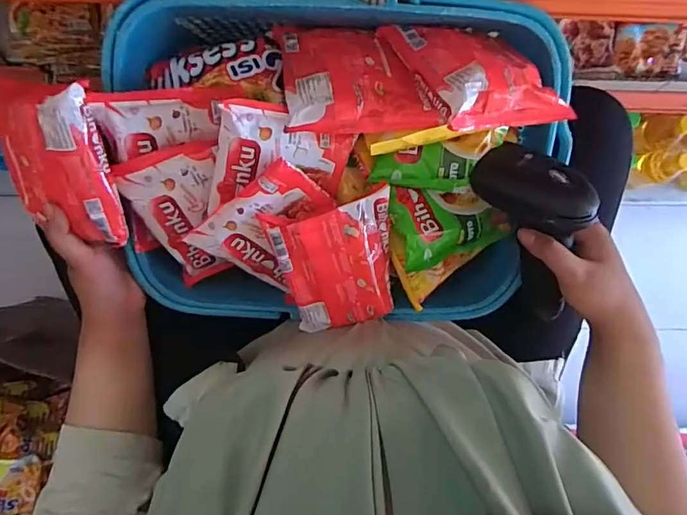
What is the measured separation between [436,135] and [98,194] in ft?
0.887

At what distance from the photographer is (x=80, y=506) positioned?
38.6cm

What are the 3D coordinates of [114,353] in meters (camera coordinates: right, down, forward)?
(-0.214, 0.089, 0.427)

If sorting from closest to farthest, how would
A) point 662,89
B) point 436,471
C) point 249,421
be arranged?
point 436,471, point 249,421, point 662,89

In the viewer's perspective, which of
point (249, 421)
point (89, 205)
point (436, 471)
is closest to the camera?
point (436, 471)

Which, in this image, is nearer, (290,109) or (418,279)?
(290,109)

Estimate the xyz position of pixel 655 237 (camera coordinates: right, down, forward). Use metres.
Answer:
(0.828, -0.054, 1.249)

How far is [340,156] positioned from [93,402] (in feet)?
1.031

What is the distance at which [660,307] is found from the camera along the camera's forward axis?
1.251 m

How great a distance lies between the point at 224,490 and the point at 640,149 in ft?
3.101

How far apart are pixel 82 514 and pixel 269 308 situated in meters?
0.233

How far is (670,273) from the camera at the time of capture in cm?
122.6

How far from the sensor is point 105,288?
41.2 cm

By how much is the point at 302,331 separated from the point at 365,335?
6.6 cm

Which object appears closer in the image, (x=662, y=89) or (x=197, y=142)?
(x=197, y=142)

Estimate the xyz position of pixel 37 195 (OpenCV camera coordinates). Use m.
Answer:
(-0.252, -0.051, 0.374)

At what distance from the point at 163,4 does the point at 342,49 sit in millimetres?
144

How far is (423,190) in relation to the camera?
0.411 m

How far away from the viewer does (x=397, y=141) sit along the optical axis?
364mm

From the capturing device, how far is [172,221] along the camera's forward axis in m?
0.392

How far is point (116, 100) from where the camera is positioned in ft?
1.133

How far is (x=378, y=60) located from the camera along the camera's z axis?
1.258 ft
